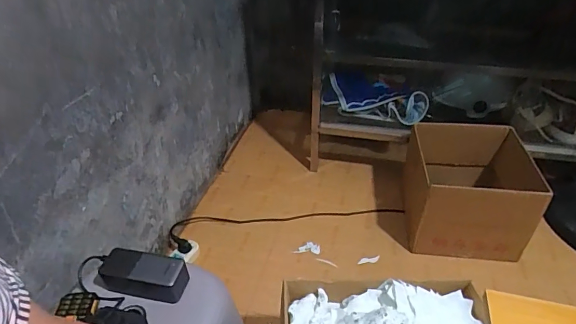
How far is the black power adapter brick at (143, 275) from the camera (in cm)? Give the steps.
Edges: (100, 266), (187, 283)
Real size ≈ 14.6 cm
Size in the image = sqrt((187 - 100)^2 + (283 - 266)^2) = 89 px
Focal length ≈ 400 px
Distance from the camera = focal length * real size / size in the image = 400 * 14.6 / 89 = 65.6 cm
